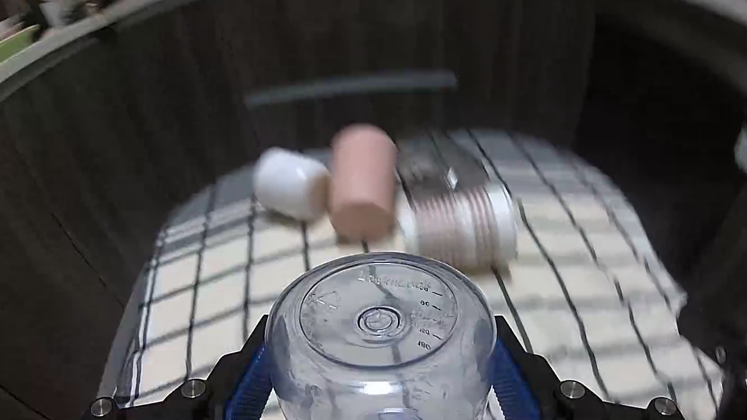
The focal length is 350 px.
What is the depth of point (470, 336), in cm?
8.9
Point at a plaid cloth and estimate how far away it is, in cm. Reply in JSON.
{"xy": [587, 296], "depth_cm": 27.4}
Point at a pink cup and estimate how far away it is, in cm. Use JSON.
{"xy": [362, 187], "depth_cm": 31.6}
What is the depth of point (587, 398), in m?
0.07
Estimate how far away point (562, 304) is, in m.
0.27
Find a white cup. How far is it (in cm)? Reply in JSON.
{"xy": [290, 182], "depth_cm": 33.9}
